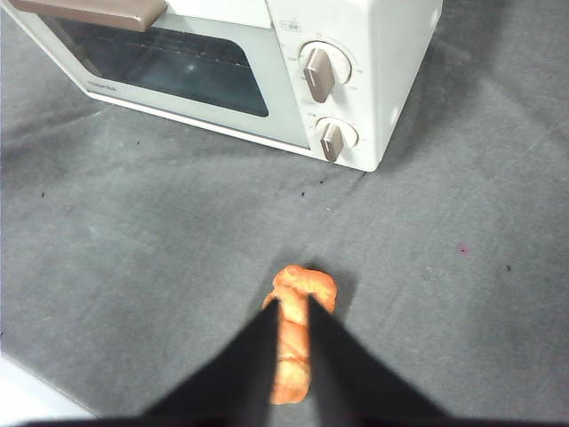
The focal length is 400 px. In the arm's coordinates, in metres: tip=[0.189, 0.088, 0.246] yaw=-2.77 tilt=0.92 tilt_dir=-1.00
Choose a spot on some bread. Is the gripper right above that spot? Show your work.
Bread: at (295, 282)
Where the gripper would land: (361, 393)
Offset right in the picture ≈ -0.044 m
Offset up in the picture ≈ 0.078 m
Picture right, in the arm's axes = (cos(yaw), sin(yaw)) = (cos(-2.77), sin(-2.77)) = (-0.932, -0.363)
Picture up, in the arm's axes = (-sin(yaw), cos(yaw)) = (0.363, -0.932)
Move = offset right × picture right + offset up × picture up = -0.044 × (-0.932, -0.363) + 0.078 × (0.363, -0.932) = (0.069, -0.057) m
Target = tip + move = (0.189, 0.088) + (0.069, -0.057) = (0.258, 0.031) m
Distance to move = √(0.069² + (-0.057)²) = 0.089 m
Lined up (within 0.02 m)? 0.089 ≥ 0.02, so no
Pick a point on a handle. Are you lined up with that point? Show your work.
Handle: at (135, 15)
Where the gripper would land: (361, 393)
Offset right in the picture ≈ -0.113 m
Offset up in the picture ≈ 0.208 m
Picture right, in the arm's axes = (cos(yaw), sin(yaw)) = (cos(-2.77), sin(-2.77)) = (-0.932, -0.363)
Picture up, in the arm's axes = (-sin(yaw), cos(yaw)) = (0.363, -0.932)
Move = offset right × picture right + offset up × picture up = -0.113 × (-0.932, -0.363) + 0.208 × (0.363, -0.932) = (0.181, -0.153) m
Target = tip + move = (0.189, 0.088) + (0.181, -0.153) = (0.370, -0.065) m
Distance to move = √(0.181² + (-0.153)²) = 0.237 m
Lined up (within 0.02 m)? 0.237 ≥ 0.02, so no
